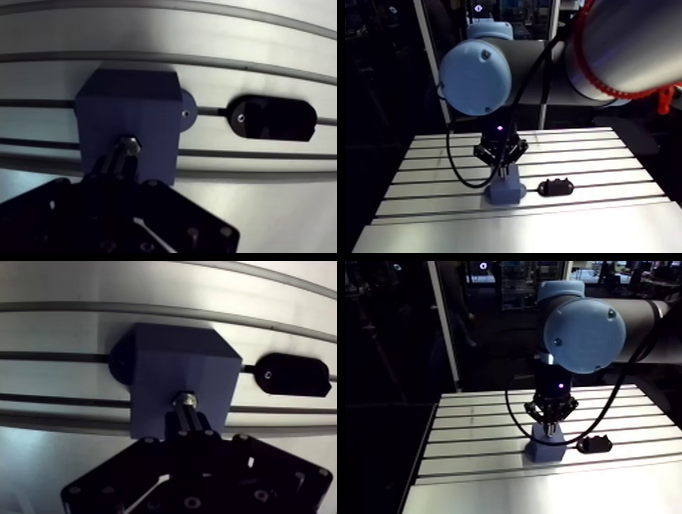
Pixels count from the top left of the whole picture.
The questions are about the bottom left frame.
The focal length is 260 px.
- Give me the direct distance from the dark blue block located at (177, 361) to the slotted table located at (21, 450).
Options: 2.034 m | 0.224 m | 0.467 m | 0.975 m
- 0.224 m
- Give me the direct distance from the point at (108, 287) to the point at (5, 353).
Options: 0.126 m | 0.594 m | 0.354 m | 0.211 m
- 0.126 m
- Give me the direct distance from the point at (187, 332) to the point at (22, 280).
Options: 0.154 m | 0.222 m
- 0.154 m
- Give me the direct distance from the point at (82, 362) to the point at (261, 309).
Options: 0.181 m | 0.089 m
- 0.181 m
- 0.1 m: is the slotted table located at (21, 450) farther than that from the camera?
Options: Yes | No
- Yes
- For this image, determine the depth of the dark blue block located at (177, 361).
Options: 0.342 m | 0.176 m | 0.091 m
- 0.176 m
